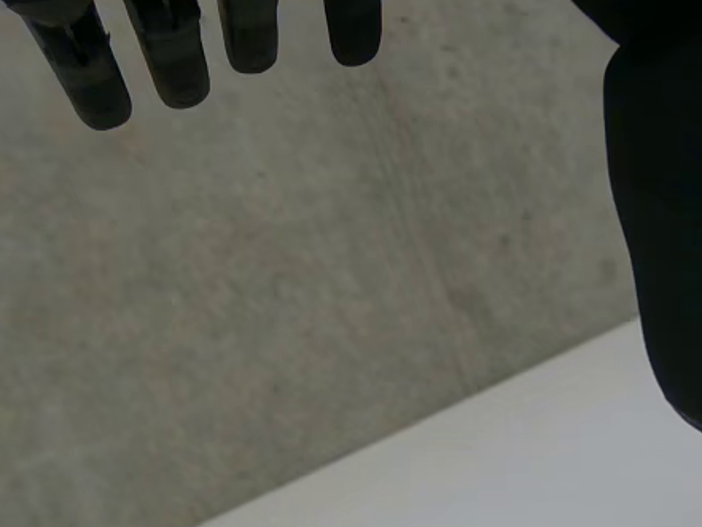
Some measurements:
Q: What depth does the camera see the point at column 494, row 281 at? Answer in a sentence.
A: The camera sees the point at column 494, row 281 at a depth of 0.514 metres.
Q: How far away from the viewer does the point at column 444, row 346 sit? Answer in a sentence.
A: The photo places the point at column 444, row 346 at a depth of 0.518 metres.
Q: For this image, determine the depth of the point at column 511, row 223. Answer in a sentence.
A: The camera sees the point at column 511, row 223 at a depth of 0.509 metres.
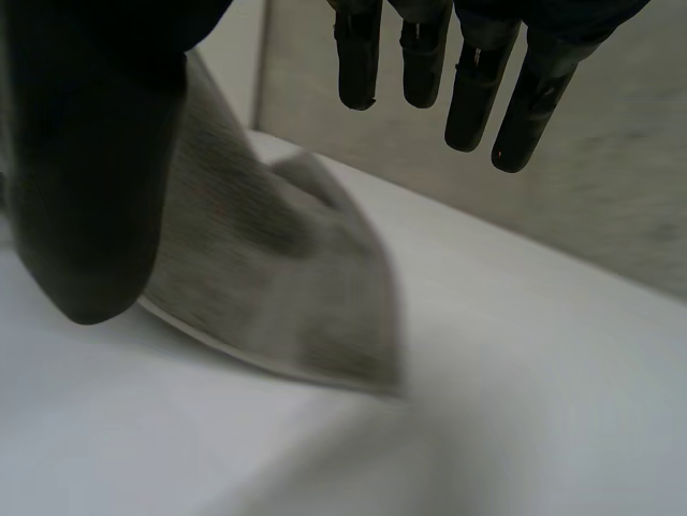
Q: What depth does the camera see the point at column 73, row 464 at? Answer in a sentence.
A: The camera sees the point at column 73, row 464 at a depth of 0.209 metres.
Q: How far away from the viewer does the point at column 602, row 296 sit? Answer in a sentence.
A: The photo places the point at column 602, row 296 at a depth of 0.463 metres.
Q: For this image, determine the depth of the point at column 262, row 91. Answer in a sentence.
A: The camera sees the point at column 262, row 91 at a depth of 0.917 metres.
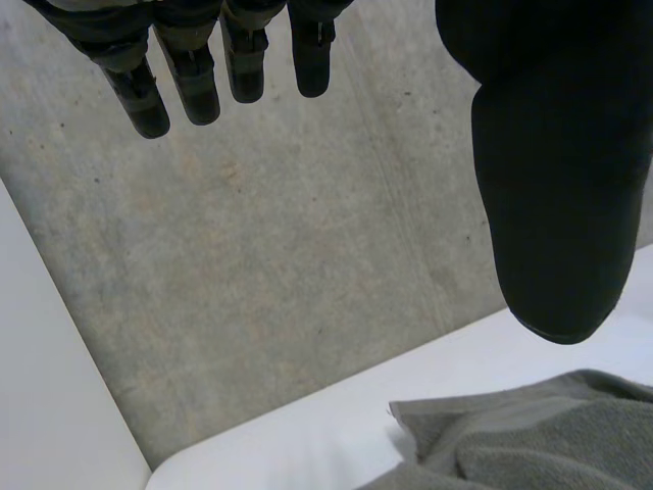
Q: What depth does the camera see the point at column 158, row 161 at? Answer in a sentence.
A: The camera sees the point at column 158, row 161 at a depth of 0.629 metres.
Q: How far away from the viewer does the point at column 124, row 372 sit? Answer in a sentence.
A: The photo places the point at column 124, row 372 at a depth of 0.662 metres.
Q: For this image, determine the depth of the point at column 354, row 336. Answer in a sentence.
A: The camera sees the point at column 354, row 336 at a depth of 0.713 metres.
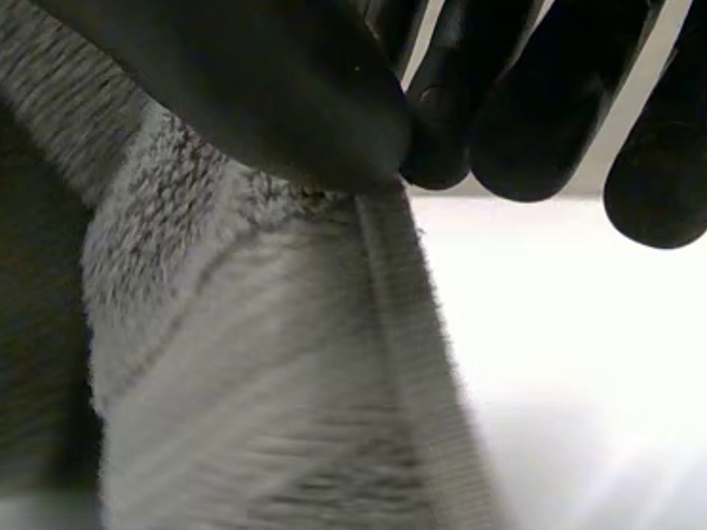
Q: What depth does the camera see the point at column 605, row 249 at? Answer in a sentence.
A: The camera sees the point at column 605, row 249 at a depth of 0.519 metres.
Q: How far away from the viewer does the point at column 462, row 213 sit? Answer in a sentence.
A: The photo places the point at column 462, row 213 at a depth of 0.691 metres.
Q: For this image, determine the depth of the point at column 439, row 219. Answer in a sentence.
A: The camera sees the point at column 439, row 219 at a depth of 0.690 metres.
